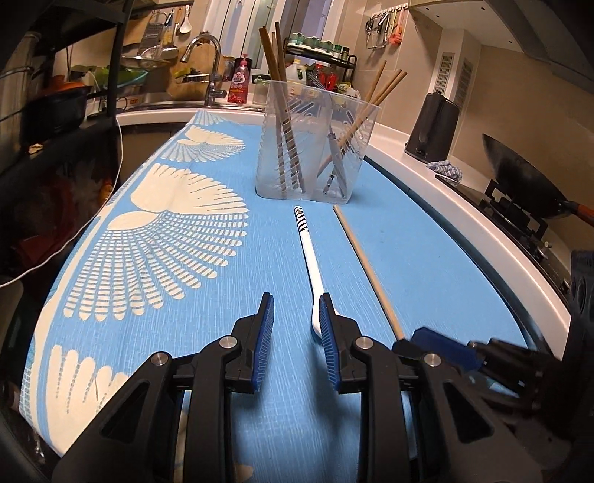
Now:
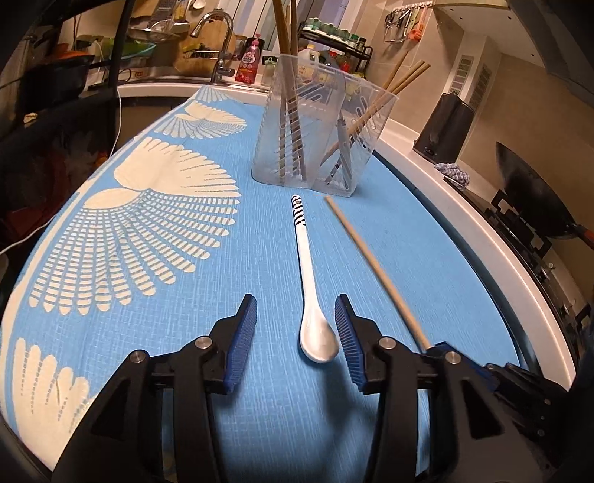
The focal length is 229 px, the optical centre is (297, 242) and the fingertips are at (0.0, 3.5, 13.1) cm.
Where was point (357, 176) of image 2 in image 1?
[352, 183]
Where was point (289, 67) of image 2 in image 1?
[280, 92]
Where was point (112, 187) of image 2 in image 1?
[131, 210]
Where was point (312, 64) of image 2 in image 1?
[299, 81]
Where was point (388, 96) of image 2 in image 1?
[371, 107]
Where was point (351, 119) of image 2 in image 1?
[341, 132]
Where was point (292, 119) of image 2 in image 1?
[288, 138]
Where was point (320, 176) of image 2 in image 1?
[318, 187]
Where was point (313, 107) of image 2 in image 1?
[306, 122]
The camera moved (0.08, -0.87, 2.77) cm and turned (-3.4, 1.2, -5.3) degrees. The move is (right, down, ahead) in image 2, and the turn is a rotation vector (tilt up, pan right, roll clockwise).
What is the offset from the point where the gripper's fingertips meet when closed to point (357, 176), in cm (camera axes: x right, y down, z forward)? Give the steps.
Same point in image 1: (352, 183)
Lens distortion: small
Without the rotation = (352, 183) rotated by (3.4, -1.2, 5.3) degrees = (354, 174)
Parallax in x = 354 - 357 = -3 px, too small to triangulate
Depth by eye ≈ 29.3 cm
Right of the camera ≈ 8.1 cm
Down from the camera ≈ -8.9 cm
From the fingertips = (right, down, depth) - fingertips = (8.1, -8.9, 29.3) - (0.0, 3.5, 13.1) = (8.1, -12.4, 16.2) cm
Between the fingers? no
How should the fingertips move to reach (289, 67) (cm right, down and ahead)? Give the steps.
Same point in image 1: (280, 92)
Lens distortion: too large to triangulate
Depth by eye ≈ 18.4 cm
Right of the camera ≈ -0.9 cm
Down from the camera ≈ -17.9 cm
From the fingertips = (right, down, depth) - fingertips = (-0.9, -17.9, 18.4) - (0.0, 3.5, 13.1) = (-0.9, -21.4, 5.3) cm
Between the fingers? no
